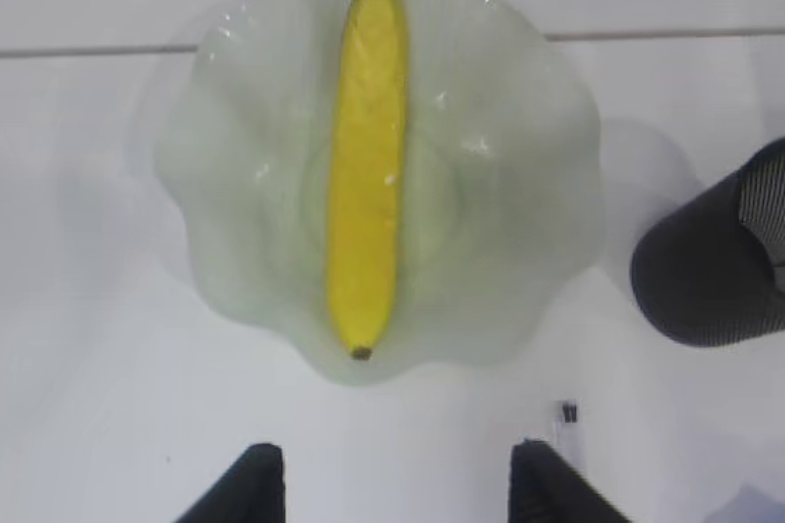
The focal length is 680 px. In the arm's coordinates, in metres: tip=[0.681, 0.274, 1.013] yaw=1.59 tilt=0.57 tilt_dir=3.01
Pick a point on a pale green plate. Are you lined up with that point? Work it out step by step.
Pale green plate: at (500, 223)
Spot straight below the gripper: (348, 462)
Gap right in the image: about 0.080 m
Gap up in the image: about 0.128 m
Image right, in the arm's axes = (cos(yaw), sin(yaw)) = (cos(1.59), sin(1.59)) = (-0.019, 1.000)
Image up, in the arm's axes = (-sin(yaw), cos(yaw)) = (-1.000, -0.019)
Move = gap right * image right + gap up * image up = 0.080 * (-0.019, 1.000) + 0.128 * (-1.000, -0.019) = (-0.130, 0.078) m
New position = tip + move = (0.681, 0.274) + (-0.130, 0.078) = (0.551, 0.352) m
Distance to move = sqrt((-0.130)^2 + 0.078^2) = 0.152 m
Lined up (within 0.02 m)? 0.152 >= 0.02, so no
